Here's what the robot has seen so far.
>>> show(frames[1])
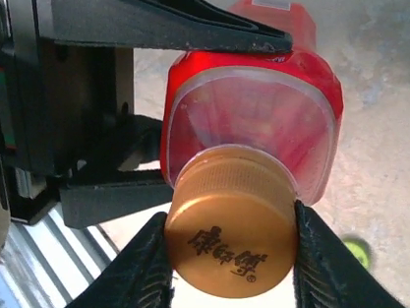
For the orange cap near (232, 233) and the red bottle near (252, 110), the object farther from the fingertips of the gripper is the red bottle.
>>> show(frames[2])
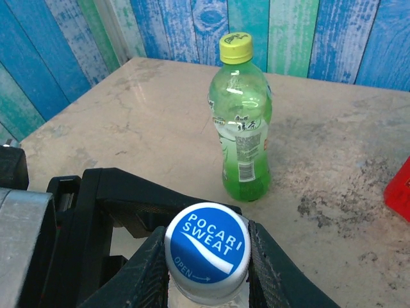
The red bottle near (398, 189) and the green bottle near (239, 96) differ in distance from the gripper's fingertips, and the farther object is the red bottle.
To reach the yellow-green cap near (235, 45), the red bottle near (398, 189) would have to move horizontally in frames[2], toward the left.
